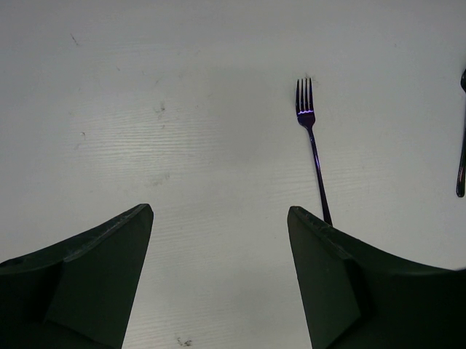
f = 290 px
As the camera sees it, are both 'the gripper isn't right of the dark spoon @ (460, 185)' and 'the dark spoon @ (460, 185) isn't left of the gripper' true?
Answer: yes
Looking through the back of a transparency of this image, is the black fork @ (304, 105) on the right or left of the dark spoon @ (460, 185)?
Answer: right
